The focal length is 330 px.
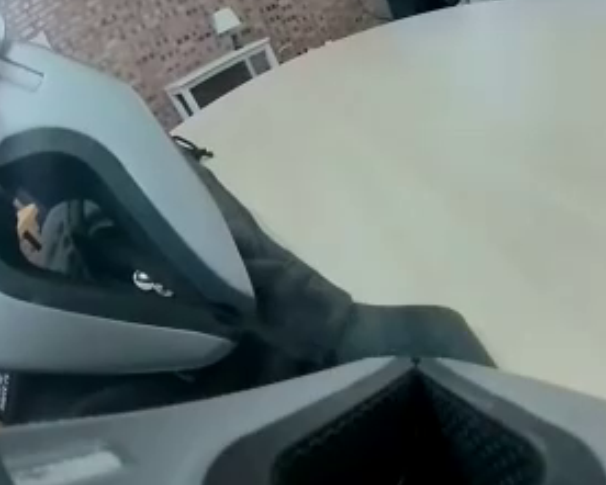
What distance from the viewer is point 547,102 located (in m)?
0.194

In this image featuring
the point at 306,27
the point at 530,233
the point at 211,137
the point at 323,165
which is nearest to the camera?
the point at 530,233

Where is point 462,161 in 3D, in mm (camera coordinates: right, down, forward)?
(104, -54, 198)

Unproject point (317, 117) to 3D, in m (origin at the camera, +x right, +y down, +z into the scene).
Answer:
(0.012, -0.151, 0.391)

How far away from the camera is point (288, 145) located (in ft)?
1.179

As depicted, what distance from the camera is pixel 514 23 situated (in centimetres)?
37.3

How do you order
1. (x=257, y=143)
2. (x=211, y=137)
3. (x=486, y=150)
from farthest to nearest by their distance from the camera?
(x=211, y=137) → (x=257, y=143) → (x=486, y=150)

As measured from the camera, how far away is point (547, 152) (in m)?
0.159

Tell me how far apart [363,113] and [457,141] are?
0.487ft

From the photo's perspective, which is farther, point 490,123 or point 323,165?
point 323,165

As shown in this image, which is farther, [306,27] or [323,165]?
[306,27]

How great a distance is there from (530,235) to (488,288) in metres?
0.036

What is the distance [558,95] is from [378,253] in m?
0.202

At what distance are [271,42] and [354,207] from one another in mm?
3479

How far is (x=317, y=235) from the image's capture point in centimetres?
21.8

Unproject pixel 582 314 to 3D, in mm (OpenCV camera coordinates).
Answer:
(100, 32, 94)

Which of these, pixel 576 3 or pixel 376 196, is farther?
pixel 576 3

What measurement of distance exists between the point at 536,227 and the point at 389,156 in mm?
138

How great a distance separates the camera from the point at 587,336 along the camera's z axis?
0.288 feet

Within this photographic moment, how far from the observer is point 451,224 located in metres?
0.164

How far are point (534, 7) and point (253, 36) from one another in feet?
10.270

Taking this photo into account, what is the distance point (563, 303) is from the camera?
10.2cm

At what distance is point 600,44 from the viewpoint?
214 millimetres
